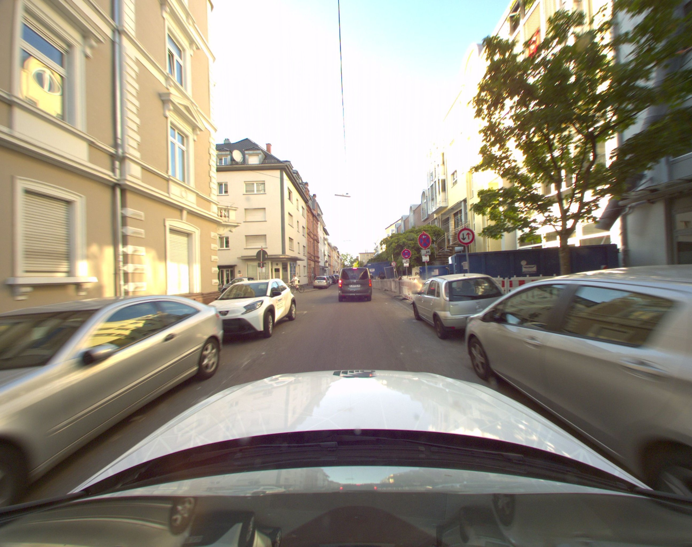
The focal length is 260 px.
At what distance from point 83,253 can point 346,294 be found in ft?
32.6

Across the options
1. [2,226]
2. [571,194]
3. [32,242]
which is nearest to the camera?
[2,226]

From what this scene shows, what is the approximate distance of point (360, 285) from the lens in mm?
13978

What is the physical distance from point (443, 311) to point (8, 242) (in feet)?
28.9

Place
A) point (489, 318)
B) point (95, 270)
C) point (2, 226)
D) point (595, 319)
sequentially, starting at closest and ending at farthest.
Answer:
point (595, 319), point (489, 318), point (2, 226), point (95, 270)

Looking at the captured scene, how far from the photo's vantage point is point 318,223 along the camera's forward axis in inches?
2100

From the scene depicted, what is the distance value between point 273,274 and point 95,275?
2030 centimetres

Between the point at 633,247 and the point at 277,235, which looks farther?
the point at 277,235

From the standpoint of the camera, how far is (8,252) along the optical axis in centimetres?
500

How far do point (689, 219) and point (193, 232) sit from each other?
18951 mm

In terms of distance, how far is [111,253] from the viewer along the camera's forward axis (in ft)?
23.4

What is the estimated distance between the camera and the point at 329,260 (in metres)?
79.6

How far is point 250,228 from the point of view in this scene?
1029 inches

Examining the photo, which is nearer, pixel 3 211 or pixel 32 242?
pixel 3 211

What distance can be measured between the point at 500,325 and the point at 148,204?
33.1ft

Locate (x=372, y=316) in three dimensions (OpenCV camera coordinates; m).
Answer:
(0.78, 1.57, 9.22)

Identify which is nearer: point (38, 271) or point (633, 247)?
point (38, 271)

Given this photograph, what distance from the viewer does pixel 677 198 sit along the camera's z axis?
26.5ft

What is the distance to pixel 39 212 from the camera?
18.6ft

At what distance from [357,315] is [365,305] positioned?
290 centimetres

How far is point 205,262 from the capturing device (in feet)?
37.4

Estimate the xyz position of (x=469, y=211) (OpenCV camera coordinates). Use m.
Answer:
(4.24, -2.15, 9.25)

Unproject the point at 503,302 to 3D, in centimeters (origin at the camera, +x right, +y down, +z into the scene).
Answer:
(192, 38, 326)
